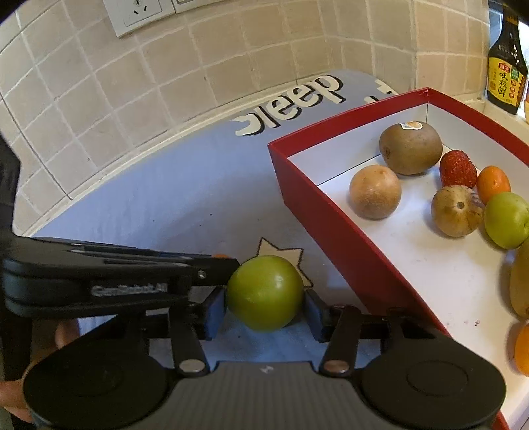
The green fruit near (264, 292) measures 4cm across.
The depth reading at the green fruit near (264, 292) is 12cm.
